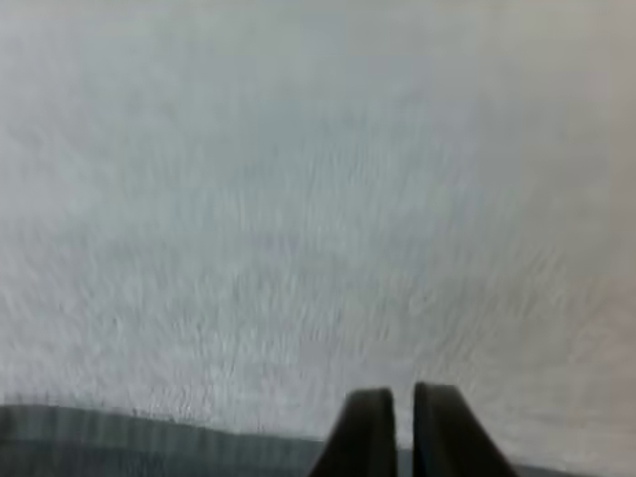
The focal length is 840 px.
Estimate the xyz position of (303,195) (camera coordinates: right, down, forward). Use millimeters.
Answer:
(-6, -19, 365)

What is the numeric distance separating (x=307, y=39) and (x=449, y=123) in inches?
3.10

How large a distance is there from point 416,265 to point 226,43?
0.464 ft

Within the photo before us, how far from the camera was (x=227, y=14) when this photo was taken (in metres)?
0.40

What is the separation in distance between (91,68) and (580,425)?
0.27 metres

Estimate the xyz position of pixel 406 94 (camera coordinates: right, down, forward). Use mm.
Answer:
(39, -63, 369)

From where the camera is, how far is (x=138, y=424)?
34.7cm

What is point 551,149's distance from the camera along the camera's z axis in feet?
1.14

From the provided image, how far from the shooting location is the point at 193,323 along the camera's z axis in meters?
0.36

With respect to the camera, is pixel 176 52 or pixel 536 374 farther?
pixel 176 52

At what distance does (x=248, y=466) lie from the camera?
0.33 metres

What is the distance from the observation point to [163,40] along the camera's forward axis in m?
0.40

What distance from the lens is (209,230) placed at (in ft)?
1.21

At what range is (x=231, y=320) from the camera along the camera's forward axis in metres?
0.35

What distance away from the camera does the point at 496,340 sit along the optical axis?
32.8 centimetres

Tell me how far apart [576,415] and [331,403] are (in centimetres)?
9.5

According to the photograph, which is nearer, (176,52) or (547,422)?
(547,422)

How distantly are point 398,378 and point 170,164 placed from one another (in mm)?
143

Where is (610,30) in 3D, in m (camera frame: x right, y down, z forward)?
(0.125, -0.089, 0.357)

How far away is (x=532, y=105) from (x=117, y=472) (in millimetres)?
230
